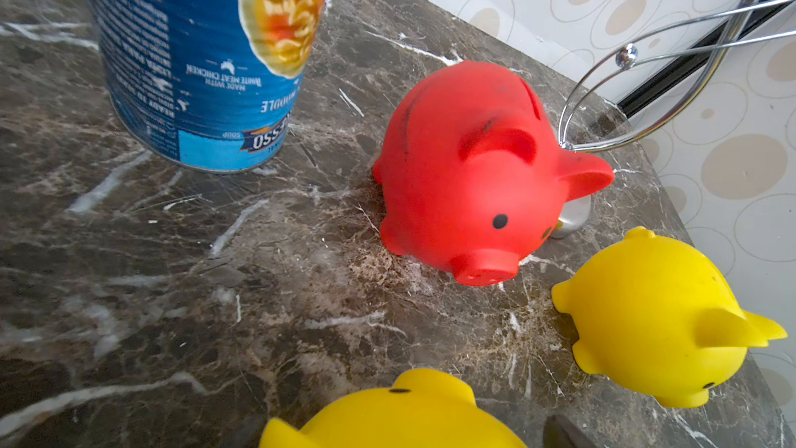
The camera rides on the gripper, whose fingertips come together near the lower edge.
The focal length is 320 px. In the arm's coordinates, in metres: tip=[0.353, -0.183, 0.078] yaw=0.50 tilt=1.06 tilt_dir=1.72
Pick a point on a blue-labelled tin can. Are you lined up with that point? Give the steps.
Blue-labelled tin can: at (206, 38)
Going straight down, the gripper lands at: (322, 433)
Offset right in the image ≈ -0.080 m
Offset up in the image ≈ 0.113 m
Image right, in the arm's axes = (cos(yaw), sin(yaw)) = (cos(0.50), sin(0.50)) = (0.878, 0.479)
Image up, in the arm's axes = (-sin(yaw), cos(yaw)) = (-0.479, 0.878)
Move = offset right * image right + offset up * image up = -0.080 * (0.878, 0.479) + 0.113 * (-0.479, 0.878) = (-0.124, 0.061) m
Goal = tip + move = (0.353, -0.183) + (-0.124, 0.061) = (0.229, -0.122) m
Length of the move = sqrt((-0.124)^2 + 0.061^2) = 0.138 m
Lined up (within 0.02 m)? 0.138 >= 0.02, so no
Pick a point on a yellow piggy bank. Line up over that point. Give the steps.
Yellow piggy bank: at (666, 330)
Going straight down, the gripper lands at: (322, 433)
Offset right in the image ≈ 0.199 m
Offset up in the image ≈ 0.056 m
Image right, in the arm's axes = (cos(yaw), sin(yaw)) = (cos(0.50), sin(0.50)) = (0.878, 0.479)
Image up, in the arm's axes = (-sin(yaw), cos(yaw)) = (-0.479, 0.878)
Move = offset right * image right + offset up * image up = 0.199 * (0.878, 0.479) + 0.056 * (-0.479, 0.878) = (0.148, 0.144) m
Goal = tip + move = (0.353, -0.183) + (0.148, 0.144) = (0.501, -0.039) m
Length of the move = sqrt(0.148^2 + 0.144^2) = 0.206 m
Lined up already (within 0.02 m)? 0.206 >= 0.02, so no
